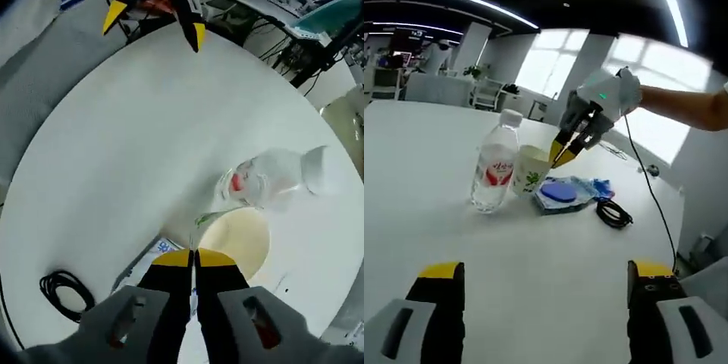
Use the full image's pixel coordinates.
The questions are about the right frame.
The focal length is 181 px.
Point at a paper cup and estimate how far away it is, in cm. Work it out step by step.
Pixel: (527, 170)
Edges: (519, 195), (538, 149)
Span in the image = √((538 − 519)² + (195 − 149)²) = 50 px
Physical span ≈ 9.0 cm
Distance from the camera = focal length × physical span ÷ span in the image = 181 × 9.0 ÷ 50 = 32.6 cm
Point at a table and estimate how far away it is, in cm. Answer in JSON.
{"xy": [394, 203], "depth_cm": 21.6}
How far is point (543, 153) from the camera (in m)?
0.32
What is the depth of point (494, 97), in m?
3.04
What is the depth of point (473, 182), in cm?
28.9
